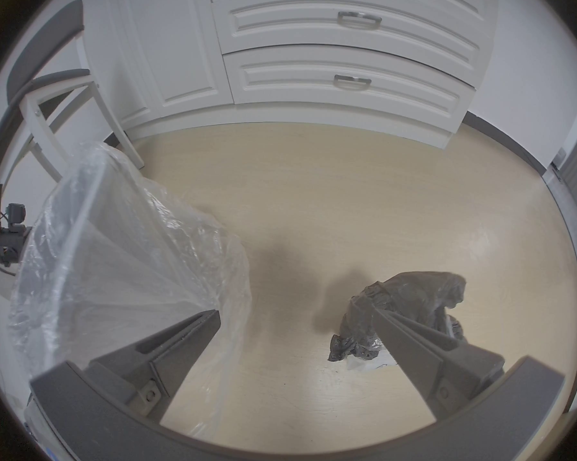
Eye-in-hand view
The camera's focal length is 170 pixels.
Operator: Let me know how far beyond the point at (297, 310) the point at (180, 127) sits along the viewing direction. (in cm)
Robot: 37.1 cm
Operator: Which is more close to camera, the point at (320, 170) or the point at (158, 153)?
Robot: The point at (320, 170)
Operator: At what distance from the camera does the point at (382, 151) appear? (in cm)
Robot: 43.2 cm
